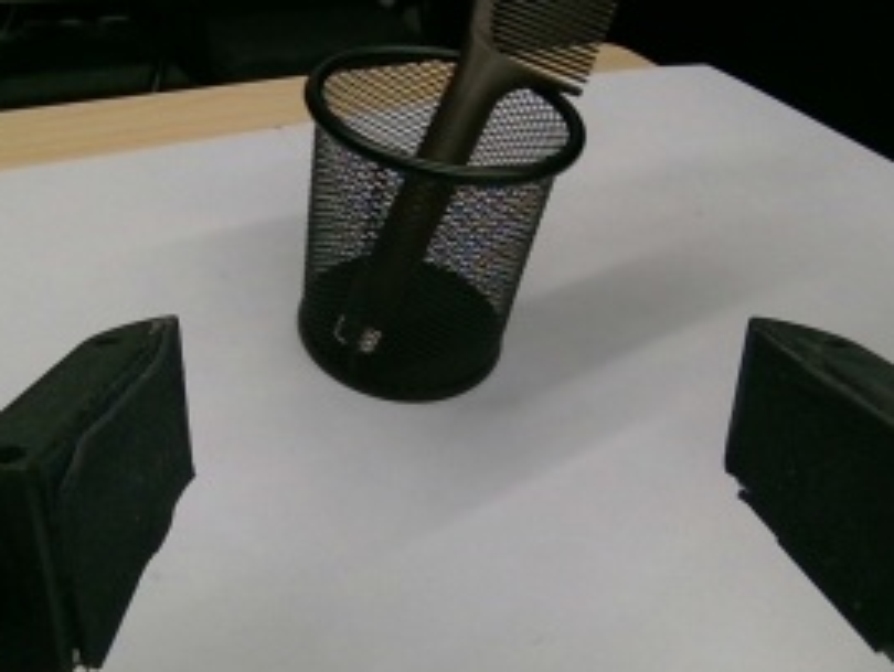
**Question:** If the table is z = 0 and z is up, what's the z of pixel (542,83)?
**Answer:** 10.1 cm

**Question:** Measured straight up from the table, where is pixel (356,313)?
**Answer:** 3.4 cm

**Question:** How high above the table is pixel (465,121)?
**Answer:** 8.6 cm

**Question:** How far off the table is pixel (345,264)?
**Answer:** 5.1 cm

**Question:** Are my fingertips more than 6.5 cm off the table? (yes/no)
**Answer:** yes

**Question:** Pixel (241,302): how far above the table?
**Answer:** 0.0 cm

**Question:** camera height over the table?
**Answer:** 19.5 cm

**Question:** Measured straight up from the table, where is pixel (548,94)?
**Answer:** 9.8 cm

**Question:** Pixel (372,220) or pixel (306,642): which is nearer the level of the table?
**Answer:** pixel (306,642)

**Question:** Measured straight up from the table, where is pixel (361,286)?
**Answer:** 4.6 cm

